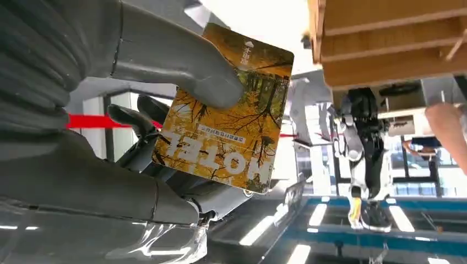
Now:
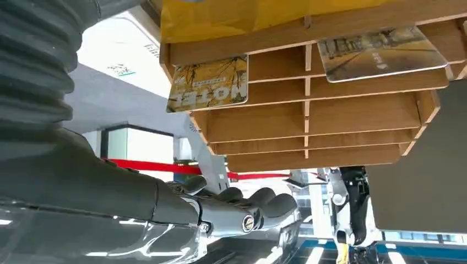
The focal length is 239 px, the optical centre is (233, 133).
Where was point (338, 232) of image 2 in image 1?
[353, 188]
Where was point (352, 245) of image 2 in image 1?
[366, 199]
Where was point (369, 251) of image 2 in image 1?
[381, 204]
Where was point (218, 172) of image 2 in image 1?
hidden
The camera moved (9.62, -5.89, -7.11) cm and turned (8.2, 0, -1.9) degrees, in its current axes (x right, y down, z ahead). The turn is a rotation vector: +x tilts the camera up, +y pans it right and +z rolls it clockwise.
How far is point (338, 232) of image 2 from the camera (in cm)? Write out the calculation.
Match in image 1: (353, 188)
Lens distortion: small
Without the rotation = (353, 188) rotated by (-8.2, 0, 1.9) degrees = (356, 230)
Shift in x = 356 - 338 = 18 px
Pixels from centre = 356 - 233 = 123 px
Depth = (focal length * move right - pixels from centre * move ahead) / shift = (239 * 9.62 - 123 * (-7.11)) / 18 = (2299.18 - (-874.53)) / 18 = 3173.71 / 18 = 176.3 cm
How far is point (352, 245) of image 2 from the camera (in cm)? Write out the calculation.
Match in image 1: (366, 199)
Lens distortion: small
Without the rotation = (366, 199) rotated by (-8.2, 0, 1.9) degrees = (370, 242)
Shift in x = 370 - 352 = 18 px
Pixels from centre = 370 - 233 = 137 px
Depth = (focal length * move right - pixels from centre * move ahead) / shift = (239 * 9.62 - 137 * (-7.11)) / 18 = (2299.18 - (-974.07)) / 18 = 3273.25 / 18 = 181.8 cm
